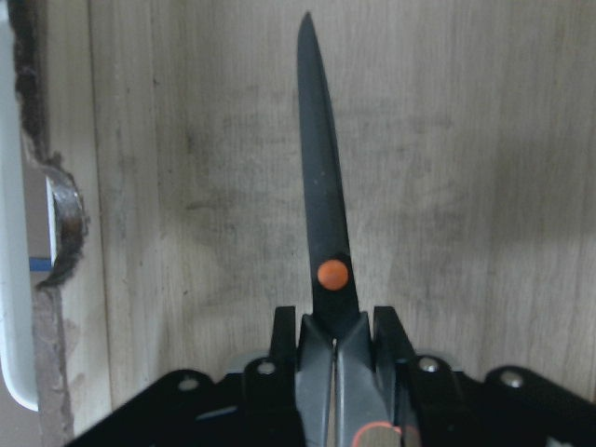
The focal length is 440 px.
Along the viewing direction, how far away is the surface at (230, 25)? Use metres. 0.193 metres
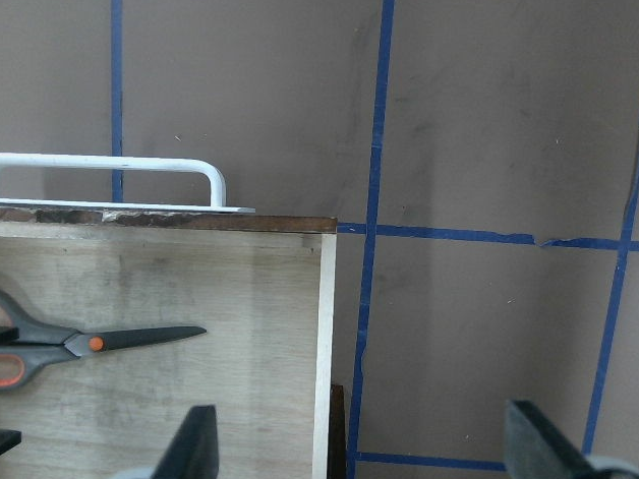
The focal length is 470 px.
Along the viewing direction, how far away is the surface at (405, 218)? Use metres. 0.438 metres
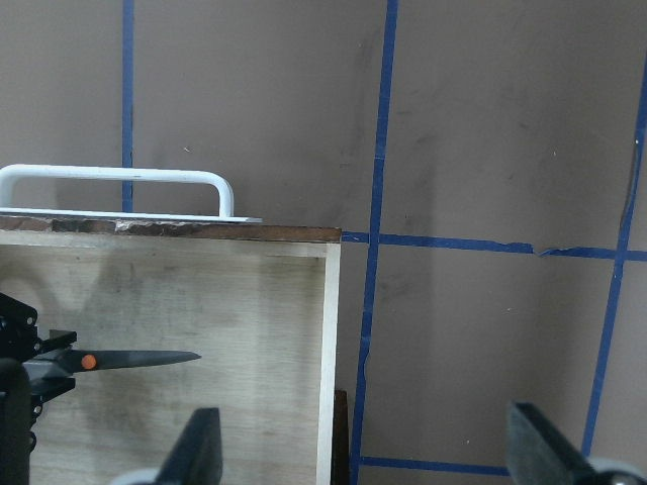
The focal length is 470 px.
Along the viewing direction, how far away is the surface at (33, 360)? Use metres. 0.325 metres
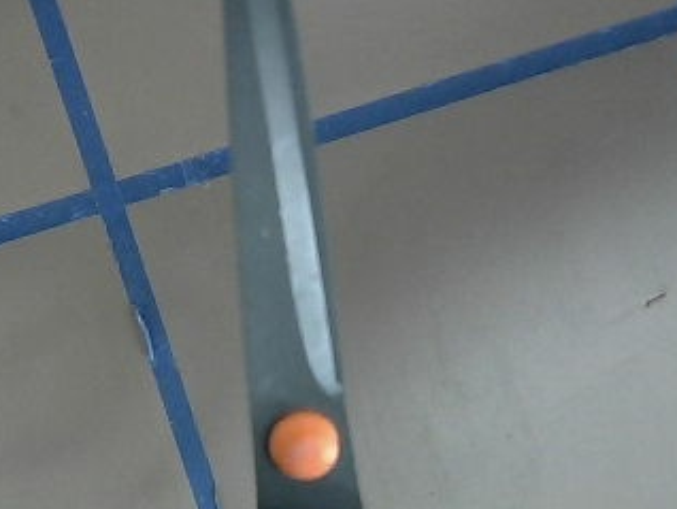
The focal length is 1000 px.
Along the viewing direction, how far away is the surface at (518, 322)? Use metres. 0.394 metres
